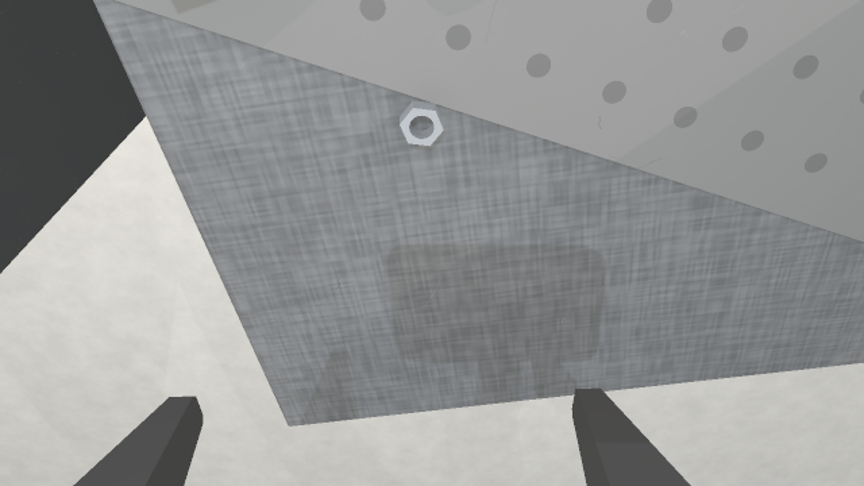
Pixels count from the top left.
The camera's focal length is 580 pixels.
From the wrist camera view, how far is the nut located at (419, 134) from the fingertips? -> Roughly 11.1 centimetres
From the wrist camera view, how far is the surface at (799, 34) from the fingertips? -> Roughly 17.3 centimetres
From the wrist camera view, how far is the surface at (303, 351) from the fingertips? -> Roughly 16.1 centimetres
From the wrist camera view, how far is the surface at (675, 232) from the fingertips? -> Roughly 16.2 centimetres
